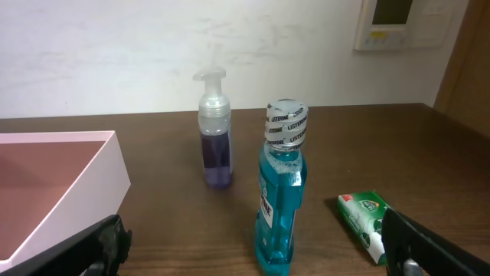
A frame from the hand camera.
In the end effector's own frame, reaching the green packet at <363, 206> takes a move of 14.2 centimeters right, 12.5 centimeters down and 16.2 centimeters forward.
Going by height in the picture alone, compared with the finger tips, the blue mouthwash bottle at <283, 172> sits higher.
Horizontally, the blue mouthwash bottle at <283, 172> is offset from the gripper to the right.
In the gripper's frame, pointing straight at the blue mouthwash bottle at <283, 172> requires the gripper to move down.
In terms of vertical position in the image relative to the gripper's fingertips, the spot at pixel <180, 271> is further down.
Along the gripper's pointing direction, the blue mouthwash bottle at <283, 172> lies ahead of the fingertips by 8.7 centimeters.
